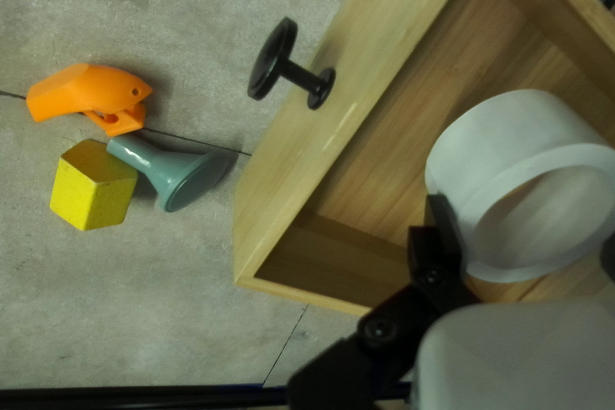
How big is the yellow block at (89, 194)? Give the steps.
True span ≈ 5.4 cm
Edges: (78, 229), (106, 145)
Apparent span = √((106 - 78)² + (229 - 145)²) = 89 px
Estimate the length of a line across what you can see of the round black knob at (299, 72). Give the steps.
True span ≈ 2.7 cm
Edges: (259, 52), (331, 88)
Apparent span = √((331 - 259)² + (88 - 52)²) = 80 px
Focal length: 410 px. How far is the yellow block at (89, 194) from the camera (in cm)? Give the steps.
Distance from the camera = focal length × true span / apparent span = 410 × 5.4 / 89 = 24.9 cm
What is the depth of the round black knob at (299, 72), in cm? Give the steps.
Distance from the camera = focal length × true span / apparent span = 410 × 2.7 / 80 = 13.8 cm
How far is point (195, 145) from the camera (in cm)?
27.7
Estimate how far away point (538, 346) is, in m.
0.07
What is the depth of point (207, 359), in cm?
43.4
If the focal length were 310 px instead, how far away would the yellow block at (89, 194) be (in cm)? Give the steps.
Distance from the camera = focal length × true span / apparent span = 310 × 5.4 / 89 = 18.8 cm
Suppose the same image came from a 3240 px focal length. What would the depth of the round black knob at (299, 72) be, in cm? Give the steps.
Distance from the camera = focal length × true span / apparent span = 3240 × 2.7 / 80 = 109.3 cm
